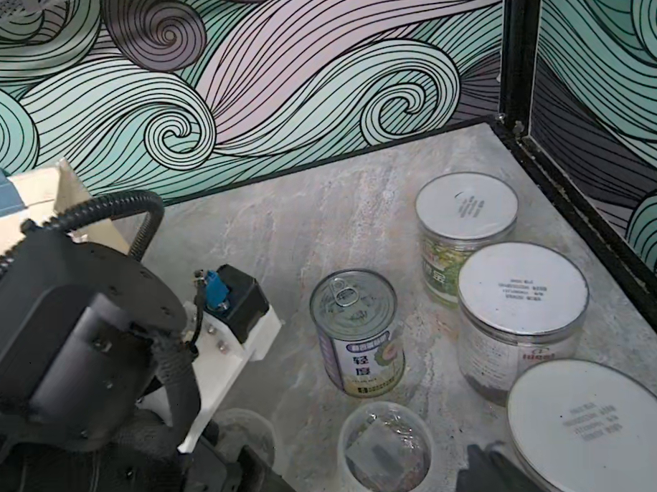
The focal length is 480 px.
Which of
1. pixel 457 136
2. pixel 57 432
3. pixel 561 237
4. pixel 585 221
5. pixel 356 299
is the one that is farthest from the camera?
pixel 457 136

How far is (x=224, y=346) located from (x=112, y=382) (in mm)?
106

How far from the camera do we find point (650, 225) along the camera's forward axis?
57.4 cm

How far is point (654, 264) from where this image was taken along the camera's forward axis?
58.4 centimetres

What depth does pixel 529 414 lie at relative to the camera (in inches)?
13.88

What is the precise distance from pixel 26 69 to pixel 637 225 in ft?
2.48

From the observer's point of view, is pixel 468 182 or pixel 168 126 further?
pixel 168 126

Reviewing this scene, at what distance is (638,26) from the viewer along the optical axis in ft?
1.69

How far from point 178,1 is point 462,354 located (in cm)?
49.9

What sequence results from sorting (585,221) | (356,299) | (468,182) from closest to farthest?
(356,299), (468,182), (585,221)

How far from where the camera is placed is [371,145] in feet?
2.54

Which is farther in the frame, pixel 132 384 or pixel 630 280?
pixel 630 280

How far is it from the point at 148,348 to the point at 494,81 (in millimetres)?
695

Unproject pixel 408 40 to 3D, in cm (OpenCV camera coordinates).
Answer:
(10.0, -26.2, 68.0)

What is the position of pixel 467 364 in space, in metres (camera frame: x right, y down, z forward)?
(0.109, 0.091, 0.461)

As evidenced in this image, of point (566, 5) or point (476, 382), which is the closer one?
point (476, 382)

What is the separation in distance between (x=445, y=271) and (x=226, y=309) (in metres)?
0.28

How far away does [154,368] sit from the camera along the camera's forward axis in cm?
17.9

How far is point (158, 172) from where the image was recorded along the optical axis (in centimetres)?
72.6

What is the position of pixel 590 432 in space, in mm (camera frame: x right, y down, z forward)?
(148, 102, 345)

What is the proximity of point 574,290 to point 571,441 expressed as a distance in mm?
113

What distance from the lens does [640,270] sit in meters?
0.58

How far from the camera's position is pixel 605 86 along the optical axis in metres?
0.58
